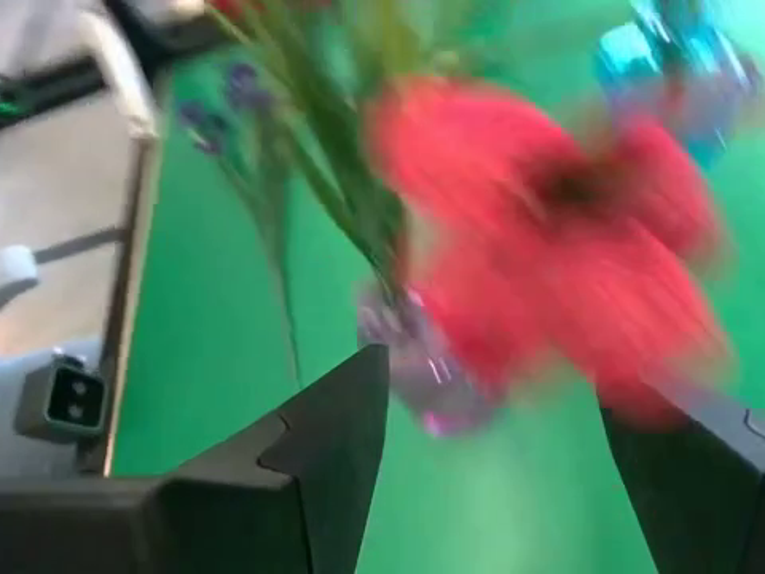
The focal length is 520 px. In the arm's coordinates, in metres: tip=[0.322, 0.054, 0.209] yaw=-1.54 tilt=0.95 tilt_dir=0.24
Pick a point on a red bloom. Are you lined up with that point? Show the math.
Red bloom: at (584, 276)
Spot straight below the gripper: (580, 515)
Error right in the image ≈ 0.019 m
Error up in the image ≈ -0.002 m
Image right, in the arm's axes = (cos(yaw), sin(yaw)) = (cos(-1.54), sin(-1.54)) = (0.031, -1.000)
Image up, in the arm's axes = (-sin(yaw), cos(yaw)) = (1.000, 0.031)
Move = error right × image right + error up × image up = 0.019 × (0.031, -1.000) + (-0.002) × (1.000, 0.031) = (-0.001, -0.019) m
Target = tip + move = (0.322, 0.054) + (-0.001, -0.019) = (0.321, 0.035) m
Length of the move = √((-0.001)² + (-0.019)²) = 0.019 m
Lined up (within 0.02 m)? 0.019 < 0.02, so yes
